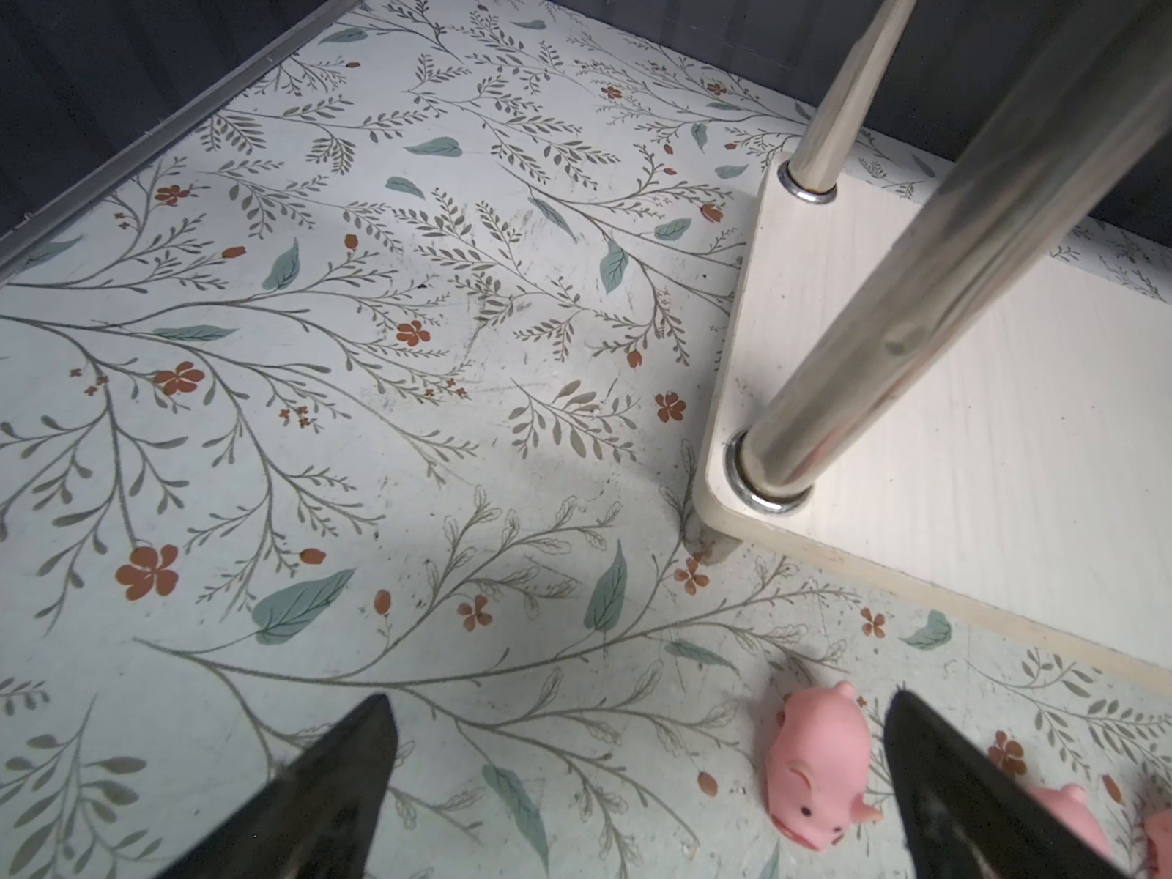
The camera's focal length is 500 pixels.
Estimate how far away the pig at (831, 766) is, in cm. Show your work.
Actual size ≈ 3.5 cm
Opposite edges: (766, 775), (869, 761)
Apparent size = sqrt((869 - 766)^2 + (775 - 761)^2) = 104 px
Depth = focal length * actual size / apparent size = 500 * 3.5 / 104 = 16.8 cm
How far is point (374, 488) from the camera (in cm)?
19.9
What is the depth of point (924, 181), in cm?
40.5
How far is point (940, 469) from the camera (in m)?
0.180
